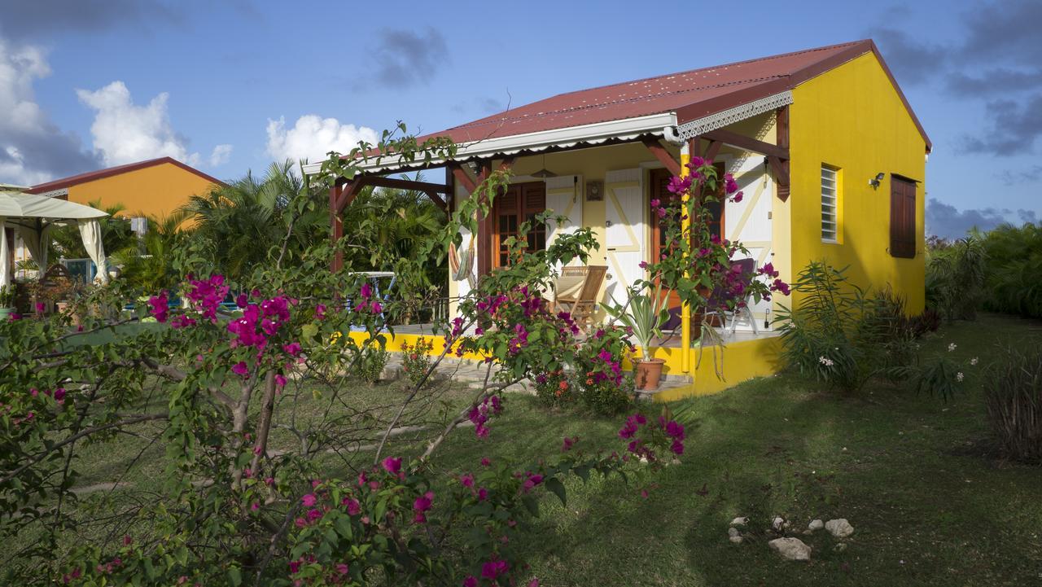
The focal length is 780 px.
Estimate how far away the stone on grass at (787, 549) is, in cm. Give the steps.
Edge pixels: (770, 547), (811, 548)
True size ~ 18.5 cm
Apparent size = sqrt((811 - 770)**2 + (548 - 547)**2) = 41 px
Distance from the camera = focal length * true size / apparent size = 780 * 18.5 / 41 = 352.0 cm
